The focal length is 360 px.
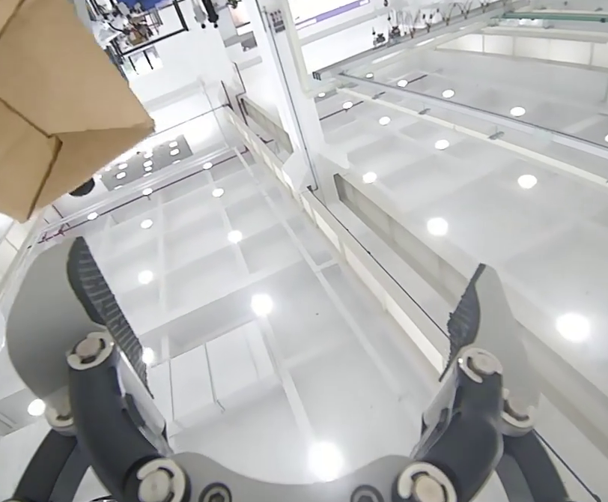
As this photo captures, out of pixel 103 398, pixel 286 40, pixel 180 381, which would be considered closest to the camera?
pixel 103 398

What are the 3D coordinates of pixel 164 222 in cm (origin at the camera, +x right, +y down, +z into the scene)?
(-322.6, -64.8, 813.3)

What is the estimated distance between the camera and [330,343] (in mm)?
5146

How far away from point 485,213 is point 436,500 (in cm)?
533.9

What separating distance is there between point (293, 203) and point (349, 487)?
7.701 m

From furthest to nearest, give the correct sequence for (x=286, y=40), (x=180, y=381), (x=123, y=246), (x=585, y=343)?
1. (x=123, y=246)
2. (x=286, y=40)
3. (x=180, y=381)
4. (x=585, y=343)

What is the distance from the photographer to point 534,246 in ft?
13.809

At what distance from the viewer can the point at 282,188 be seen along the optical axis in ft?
26.545

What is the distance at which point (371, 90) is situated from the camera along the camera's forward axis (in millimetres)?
7186

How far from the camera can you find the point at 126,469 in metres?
0.062

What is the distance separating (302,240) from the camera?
6838mm

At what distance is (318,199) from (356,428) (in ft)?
14.022

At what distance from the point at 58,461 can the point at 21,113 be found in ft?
0.424

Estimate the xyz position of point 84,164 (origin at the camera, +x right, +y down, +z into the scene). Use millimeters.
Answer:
(-109, -43, 171)

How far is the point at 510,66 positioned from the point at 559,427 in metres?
5.729

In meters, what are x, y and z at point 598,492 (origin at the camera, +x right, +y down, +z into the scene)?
(2.627, 2.143, 3.039)

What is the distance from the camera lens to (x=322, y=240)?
6689 millimetres

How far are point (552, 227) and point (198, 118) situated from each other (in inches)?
302.31

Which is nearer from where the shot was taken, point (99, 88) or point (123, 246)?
point (99, 88)

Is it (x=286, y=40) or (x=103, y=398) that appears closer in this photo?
(x=103, y=398)

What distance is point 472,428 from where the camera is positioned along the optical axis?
69 mm

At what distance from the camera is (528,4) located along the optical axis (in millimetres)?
5886

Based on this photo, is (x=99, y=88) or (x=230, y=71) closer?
(x=99, y=88)
